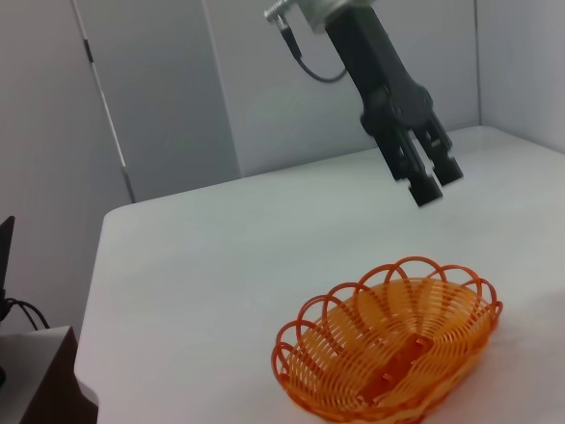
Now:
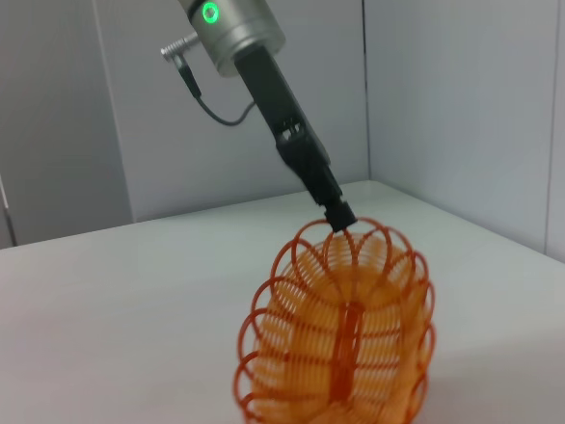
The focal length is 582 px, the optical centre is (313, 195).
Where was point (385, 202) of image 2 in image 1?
[497, 151]
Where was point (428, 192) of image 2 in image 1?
[546, 138]
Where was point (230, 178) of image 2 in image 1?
[332, 131]
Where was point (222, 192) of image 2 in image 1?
[324, 145]
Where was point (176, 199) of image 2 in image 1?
[280, 154]
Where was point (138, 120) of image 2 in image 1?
[240, 76]
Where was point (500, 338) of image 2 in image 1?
out of view
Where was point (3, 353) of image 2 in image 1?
[129, 304]
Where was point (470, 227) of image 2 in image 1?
out of view
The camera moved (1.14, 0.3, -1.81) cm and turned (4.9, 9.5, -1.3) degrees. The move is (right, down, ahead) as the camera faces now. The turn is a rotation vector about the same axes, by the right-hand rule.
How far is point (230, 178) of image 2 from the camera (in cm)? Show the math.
Match in image 1: (332, 131)
Lens distortion: small
With the camera's turn undone = (332, 131) rotated by (-4.9, -9.5, 1.3) degrees = (236, 180)
Parallax in x = 236 - 230 = 6 px, too small to triangulate
Estimated depth ≈ 91.4 cm
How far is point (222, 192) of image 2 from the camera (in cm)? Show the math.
Match in image 1: (324, 145)
Lens distortion: small
With the camera's turn undone = (324, 145) rotated by (-4.9, -9.5, 1.3) degrees = (228, 194)
Parallax in x = 228 - 222 = 6 px, too small to triangulate
Estimated depth ≈ 91.5 cm
